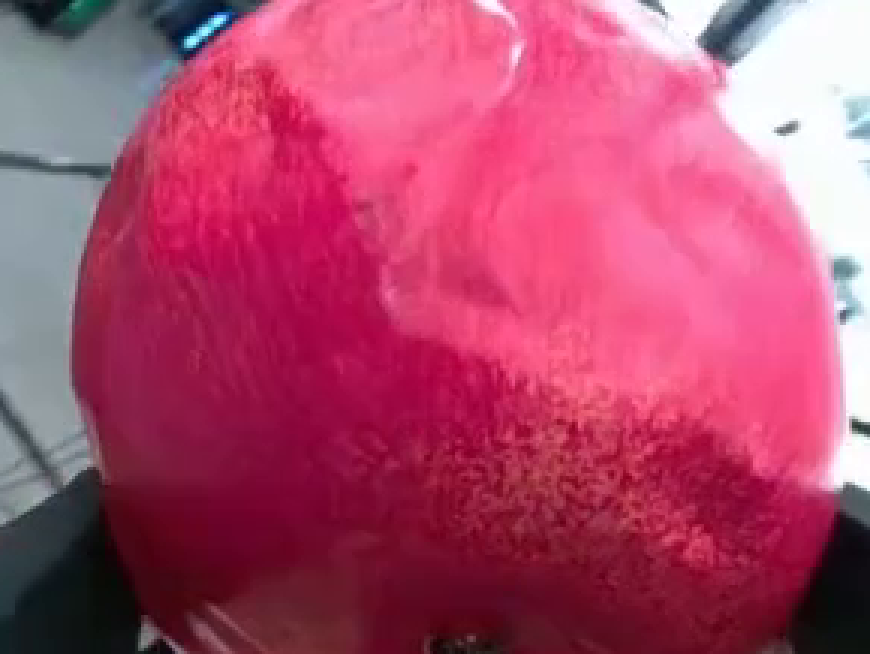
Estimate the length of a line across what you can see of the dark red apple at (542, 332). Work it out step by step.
True size ≈ 6.5 cm
Opposite edges: (93, 445), (820, 263)
Size in pixels = √((820 - 93)² + (445 - 263)²) = 749 px
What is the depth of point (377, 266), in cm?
7.5
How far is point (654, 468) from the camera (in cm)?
7.6
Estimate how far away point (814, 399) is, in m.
0.08
